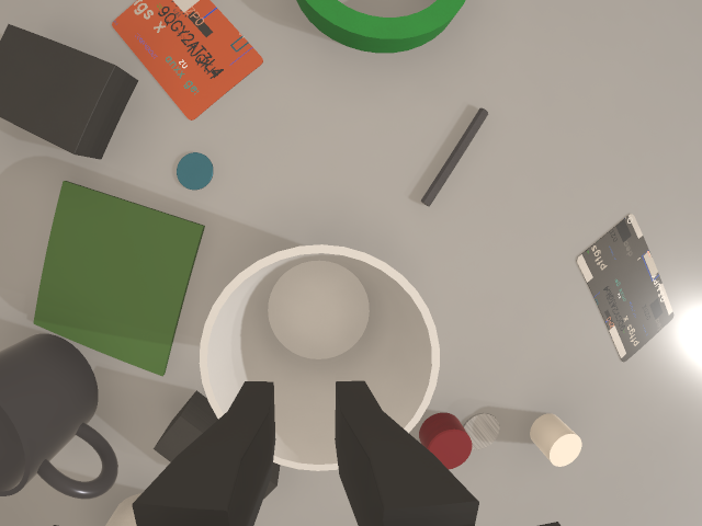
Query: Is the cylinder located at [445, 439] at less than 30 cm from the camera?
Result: Yes.
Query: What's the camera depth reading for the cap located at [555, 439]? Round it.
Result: Maybe 25 cm.
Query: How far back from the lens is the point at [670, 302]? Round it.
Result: 28 cm, roughly.
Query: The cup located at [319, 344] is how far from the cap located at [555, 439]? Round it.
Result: It's about 15 cm.
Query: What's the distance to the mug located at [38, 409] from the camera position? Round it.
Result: Roughly 19 cm from the viewpoint.
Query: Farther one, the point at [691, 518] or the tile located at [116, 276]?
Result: The farther one is the point at [691, 518].
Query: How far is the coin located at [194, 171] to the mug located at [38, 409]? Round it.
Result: It comes to 15 cm.
